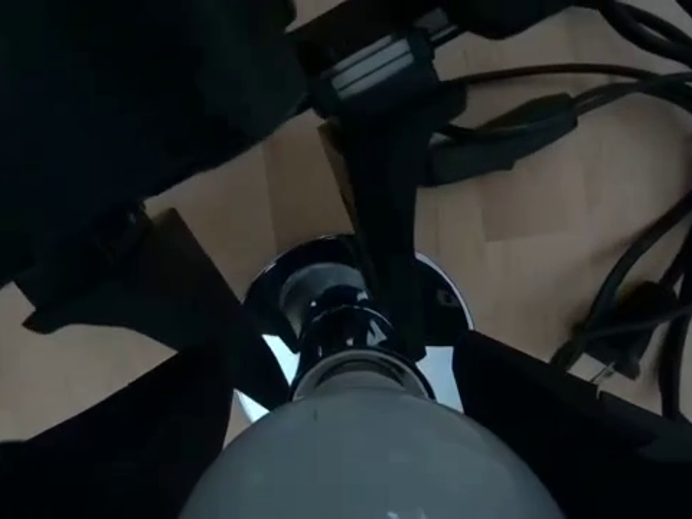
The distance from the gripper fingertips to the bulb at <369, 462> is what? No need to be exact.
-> 2 in
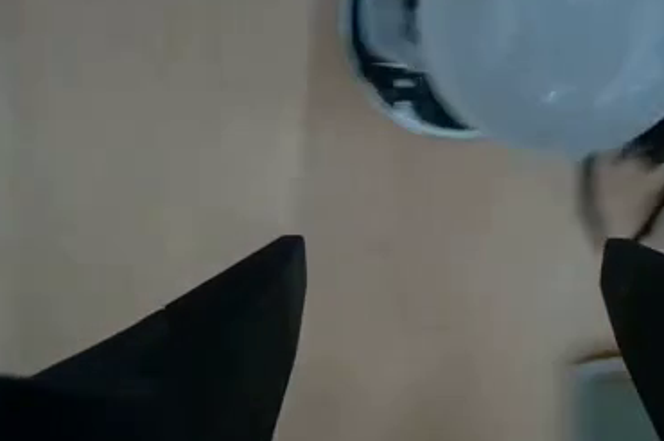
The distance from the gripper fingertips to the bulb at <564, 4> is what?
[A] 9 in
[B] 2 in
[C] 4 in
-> B
